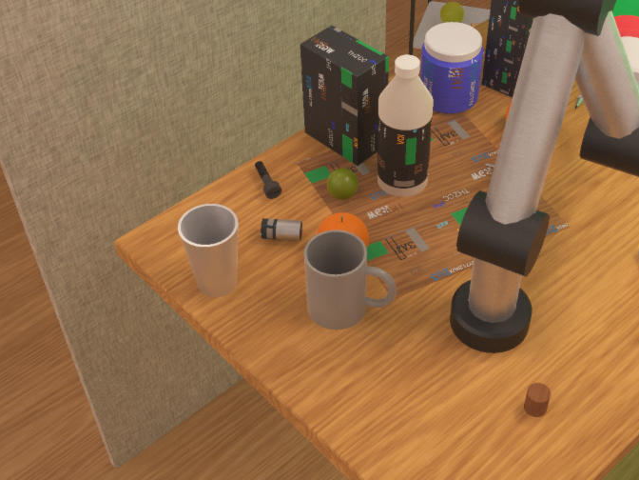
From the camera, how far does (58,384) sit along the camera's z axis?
222.0cm

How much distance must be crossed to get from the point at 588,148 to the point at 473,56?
14.55 inches

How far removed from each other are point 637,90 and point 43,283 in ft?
5.98

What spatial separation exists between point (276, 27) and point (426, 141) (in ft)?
1.80

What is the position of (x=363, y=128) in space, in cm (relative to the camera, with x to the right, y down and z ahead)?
(5.9, -14.9, 126.7)

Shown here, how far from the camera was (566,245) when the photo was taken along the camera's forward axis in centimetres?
119.4

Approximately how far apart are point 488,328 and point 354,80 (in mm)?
362

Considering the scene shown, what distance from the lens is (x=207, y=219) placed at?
113.2cm

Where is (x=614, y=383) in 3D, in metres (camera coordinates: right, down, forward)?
(0.327, 0.159, 1.050)

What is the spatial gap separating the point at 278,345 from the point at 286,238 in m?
0.16

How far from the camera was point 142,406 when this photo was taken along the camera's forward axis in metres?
2.00

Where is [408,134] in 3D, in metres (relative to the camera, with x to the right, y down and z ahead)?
(0.111, -0.131, 1.184)

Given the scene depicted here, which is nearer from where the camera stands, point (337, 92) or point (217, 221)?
point (217, 221)

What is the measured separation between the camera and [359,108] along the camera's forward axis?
1.24 m

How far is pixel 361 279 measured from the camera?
107.1cm

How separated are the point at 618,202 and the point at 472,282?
0.31 meters

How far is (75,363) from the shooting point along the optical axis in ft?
5.89

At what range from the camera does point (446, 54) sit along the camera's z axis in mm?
1301

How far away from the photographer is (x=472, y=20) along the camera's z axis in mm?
2619
